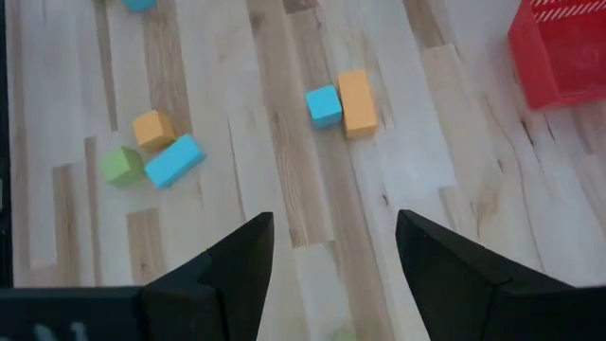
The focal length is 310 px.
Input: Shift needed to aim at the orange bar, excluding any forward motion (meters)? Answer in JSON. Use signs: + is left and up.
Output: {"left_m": -0.038, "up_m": 0.016}
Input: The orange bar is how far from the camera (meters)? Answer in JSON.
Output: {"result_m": 0.299}
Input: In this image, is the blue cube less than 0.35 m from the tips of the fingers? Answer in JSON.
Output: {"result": true}
